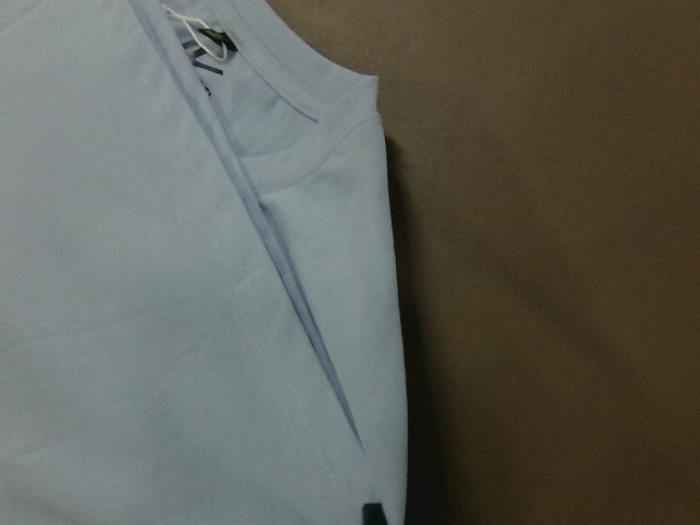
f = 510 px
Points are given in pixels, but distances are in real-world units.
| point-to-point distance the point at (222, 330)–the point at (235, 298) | 1.5 centimeters |
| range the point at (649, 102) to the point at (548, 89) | 3.9 centimeters |
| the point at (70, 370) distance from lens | 23.3 centimeters |
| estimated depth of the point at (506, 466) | 18.7 centimeters |
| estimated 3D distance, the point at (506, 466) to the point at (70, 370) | 19.4 centimeters |
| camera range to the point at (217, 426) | 20.9 centimeters |
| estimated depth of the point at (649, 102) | 20.4 centimeters |
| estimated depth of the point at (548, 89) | 21.3 centimeters |
